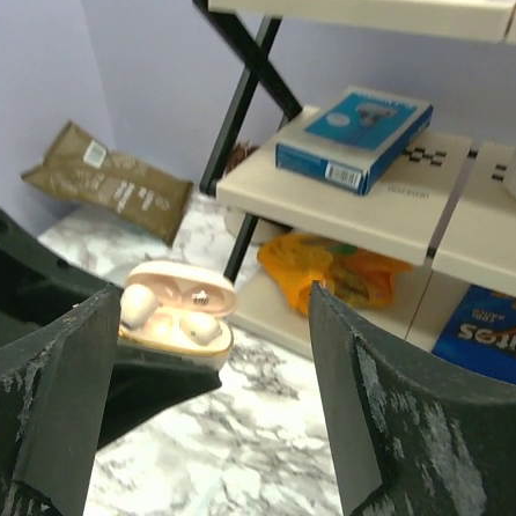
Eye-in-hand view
1. Where does the earbud seen at column 198, row 325 sit laterally compared with the fingertips?
0.8 centimetres to the left
2. Estimate the distance between the camera and the earbud seen at column 198, row 325.
20.0 centimetres
3. if the hand moves 9 centimetres straight ahead, does it still fall short of the charging case seen at column 185, row 289
nope
4. How far across, left or right, is the charging case seen at column 185, row 289 from the jaws?
1.5 centimetres to the left
